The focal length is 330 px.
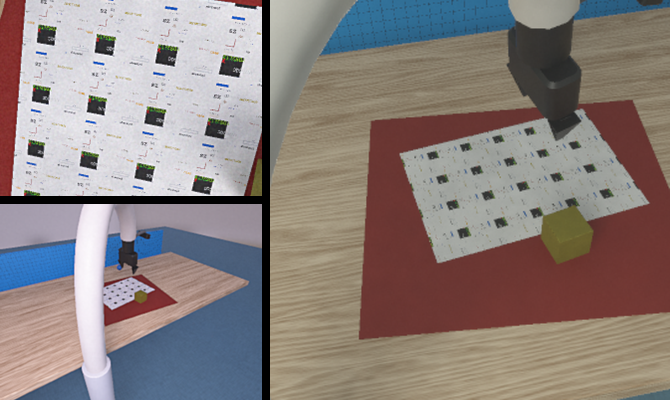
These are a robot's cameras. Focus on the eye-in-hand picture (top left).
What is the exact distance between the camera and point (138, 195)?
295 mm

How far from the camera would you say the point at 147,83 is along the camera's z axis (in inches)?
11.01

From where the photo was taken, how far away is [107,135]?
0.29 meters

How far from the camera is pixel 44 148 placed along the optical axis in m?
0.30

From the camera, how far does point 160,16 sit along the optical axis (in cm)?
27.1

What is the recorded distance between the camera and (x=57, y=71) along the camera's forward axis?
0.29 metres

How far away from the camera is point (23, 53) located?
293 millimetres

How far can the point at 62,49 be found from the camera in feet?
0.94

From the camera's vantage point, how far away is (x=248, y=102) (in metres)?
0.27
